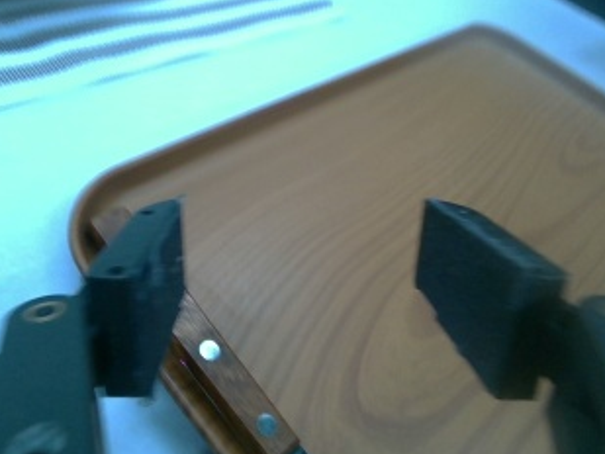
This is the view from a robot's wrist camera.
The knife located at (222, 366) is how far from the camera?
Answer: Approx. 0.127 m.
Point (343, 341) from the knife located at (222, 366), distance?
Answer: Approx. 0.051 m.
Depth ordering question: point (443, 26) in front of point (482, 251) relative to the camera?
Answer: No.
Relative to the camera, is point (343, 341) nearer than point (353, 175)?
Answer: Yes.
